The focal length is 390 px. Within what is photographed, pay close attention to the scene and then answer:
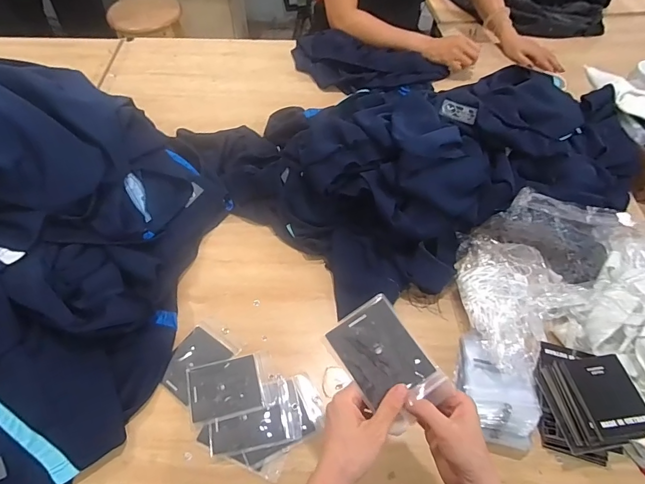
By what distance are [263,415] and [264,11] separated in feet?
8.46

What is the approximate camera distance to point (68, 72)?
2.029 ft

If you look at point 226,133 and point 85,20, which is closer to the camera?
point 226,133

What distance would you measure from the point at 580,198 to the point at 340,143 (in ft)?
1.40

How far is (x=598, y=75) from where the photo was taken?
2.928 feet

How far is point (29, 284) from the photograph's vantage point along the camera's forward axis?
517 millimetres

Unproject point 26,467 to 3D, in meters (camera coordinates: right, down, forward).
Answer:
(-0.369, 0.281, 0.453)

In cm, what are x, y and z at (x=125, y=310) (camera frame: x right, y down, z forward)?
(-28.7, 10.0, 54.5)

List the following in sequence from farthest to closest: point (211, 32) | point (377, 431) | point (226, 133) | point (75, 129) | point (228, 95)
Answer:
point (211, 32) > point (228, 95) > point (226, 133) > point (75, 129) > point (377, 431)

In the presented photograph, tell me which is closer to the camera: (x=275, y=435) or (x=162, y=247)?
(x=275, y=435)

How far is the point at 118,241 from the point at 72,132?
17.1 centimetres

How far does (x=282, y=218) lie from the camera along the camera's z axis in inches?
28.52

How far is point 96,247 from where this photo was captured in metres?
0.59

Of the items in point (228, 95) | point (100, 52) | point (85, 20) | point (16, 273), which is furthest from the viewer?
point (85, 20)

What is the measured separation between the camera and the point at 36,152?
542 mm

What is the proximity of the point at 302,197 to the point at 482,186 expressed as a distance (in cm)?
30.9

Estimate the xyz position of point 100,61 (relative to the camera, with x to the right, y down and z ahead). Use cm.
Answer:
(-59.7, -48.2, 104.6)

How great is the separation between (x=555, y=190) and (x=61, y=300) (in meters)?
0.80

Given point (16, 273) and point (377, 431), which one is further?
point (16, 273)

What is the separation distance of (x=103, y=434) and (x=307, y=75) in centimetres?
90.5

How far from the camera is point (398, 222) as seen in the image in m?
0.63

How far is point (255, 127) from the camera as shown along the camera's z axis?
0.91 meters

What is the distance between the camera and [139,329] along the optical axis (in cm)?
58.2
